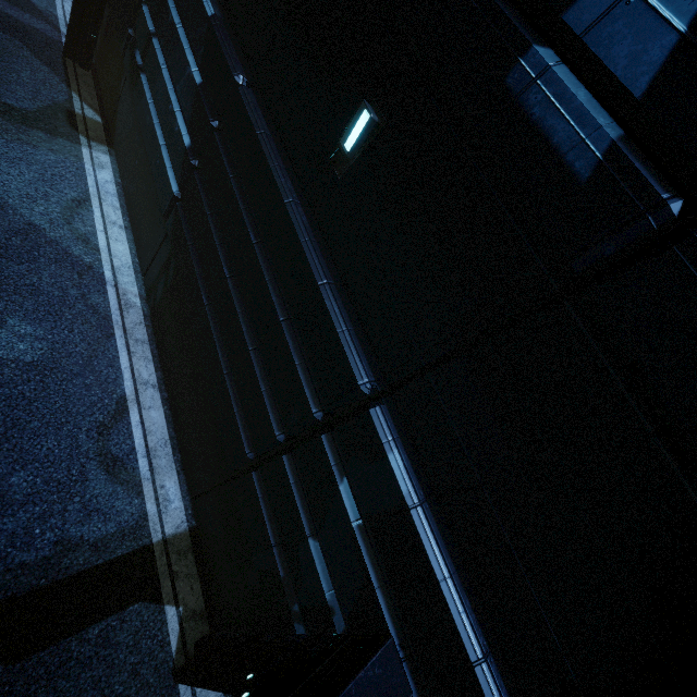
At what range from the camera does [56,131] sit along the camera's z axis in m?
10.1

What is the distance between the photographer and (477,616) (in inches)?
143

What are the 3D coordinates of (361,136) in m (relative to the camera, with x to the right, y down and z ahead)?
(0.16, -2.66, 4.38)

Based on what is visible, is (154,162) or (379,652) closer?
(379,652)

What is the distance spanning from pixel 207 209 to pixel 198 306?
191 centimetres

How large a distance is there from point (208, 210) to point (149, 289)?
146 inches

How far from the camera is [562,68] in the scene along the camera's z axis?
2.93 m

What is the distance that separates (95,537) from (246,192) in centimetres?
682

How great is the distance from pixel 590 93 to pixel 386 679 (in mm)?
5919

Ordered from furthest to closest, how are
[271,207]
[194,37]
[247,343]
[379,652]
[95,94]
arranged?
[95,94]
[194,37]
[247,343]
[271,207]
[379,652]

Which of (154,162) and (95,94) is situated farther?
(95,94)

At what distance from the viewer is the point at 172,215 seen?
782 cm

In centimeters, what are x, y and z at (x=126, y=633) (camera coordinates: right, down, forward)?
(-388, 499, 610)

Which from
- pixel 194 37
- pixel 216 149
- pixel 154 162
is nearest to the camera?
pixel 216 149

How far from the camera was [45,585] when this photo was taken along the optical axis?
573 centimetres

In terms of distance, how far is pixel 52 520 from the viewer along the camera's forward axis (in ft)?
20.2

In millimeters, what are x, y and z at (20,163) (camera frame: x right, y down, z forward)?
(-8384, -4713, 8898)

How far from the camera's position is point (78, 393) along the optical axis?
7348 mm

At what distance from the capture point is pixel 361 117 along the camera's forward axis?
434 centimetres

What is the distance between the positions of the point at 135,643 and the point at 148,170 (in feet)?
34.5

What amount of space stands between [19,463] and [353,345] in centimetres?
653

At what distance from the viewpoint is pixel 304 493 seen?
5.15m

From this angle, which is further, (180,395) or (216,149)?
(180,395)
